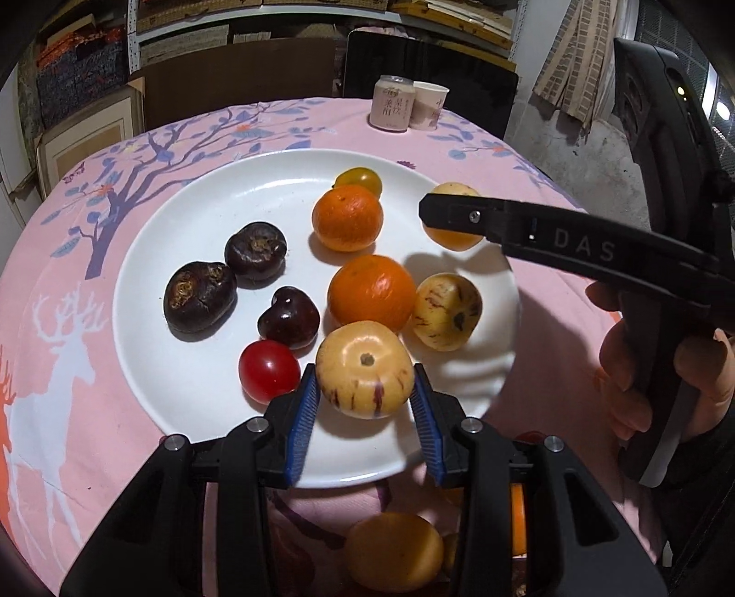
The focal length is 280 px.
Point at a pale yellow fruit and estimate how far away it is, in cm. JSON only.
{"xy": [448, 307], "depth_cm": 13.4}
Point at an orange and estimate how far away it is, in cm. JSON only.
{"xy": [371, 289], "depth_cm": 13.0}
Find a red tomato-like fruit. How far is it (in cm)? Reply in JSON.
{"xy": [269, 368], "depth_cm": 11.3}
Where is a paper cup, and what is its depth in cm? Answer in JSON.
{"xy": [430, 96], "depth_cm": 36.0}
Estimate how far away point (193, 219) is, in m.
0.183
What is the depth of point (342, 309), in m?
0.132
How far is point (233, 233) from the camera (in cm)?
19.5
